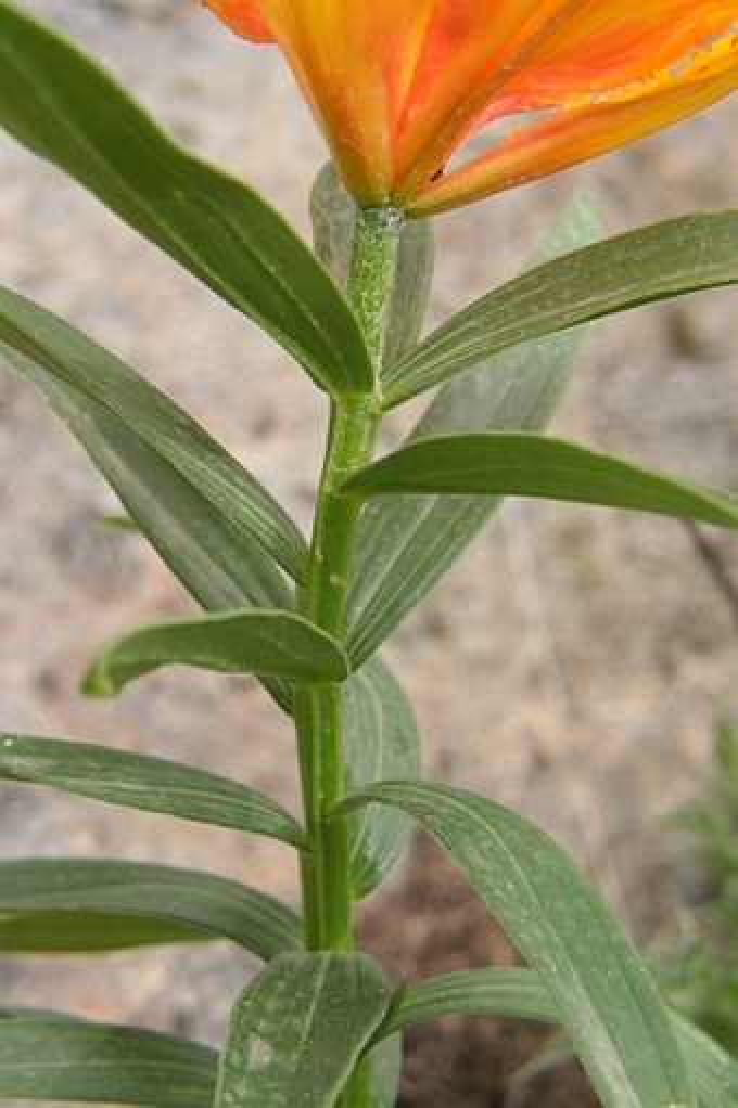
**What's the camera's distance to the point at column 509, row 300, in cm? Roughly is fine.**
approximately 38 cm

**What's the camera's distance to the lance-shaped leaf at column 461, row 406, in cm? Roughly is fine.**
approximately 45 cm

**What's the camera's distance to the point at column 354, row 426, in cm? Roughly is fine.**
approximately 39 cm

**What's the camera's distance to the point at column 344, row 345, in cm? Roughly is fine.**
approximately 37 cm

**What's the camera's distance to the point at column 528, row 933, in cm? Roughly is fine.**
approximately 37 cm

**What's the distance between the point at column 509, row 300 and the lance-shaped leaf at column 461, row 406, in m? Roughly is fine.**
approximately 0.07 m

